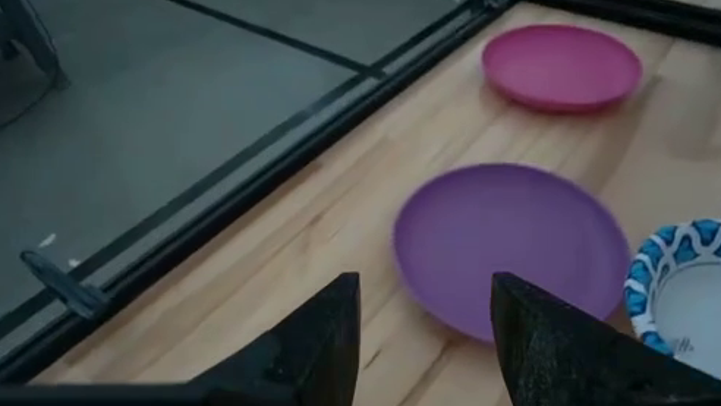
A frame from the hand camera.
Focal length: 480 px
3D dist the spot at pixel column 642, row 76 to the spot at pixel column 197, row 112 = 195.4 cm
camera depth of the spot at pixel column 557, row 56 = 63.7 cm
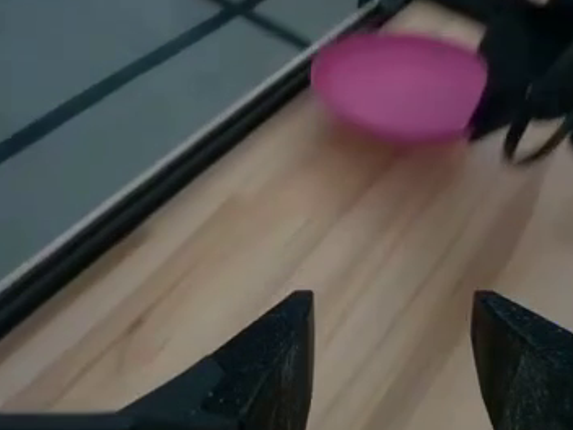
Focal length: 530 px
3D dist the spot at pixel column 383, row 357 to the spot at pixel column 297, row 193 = 17.4 cm
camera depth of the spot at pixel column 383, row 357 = 40.0 cm
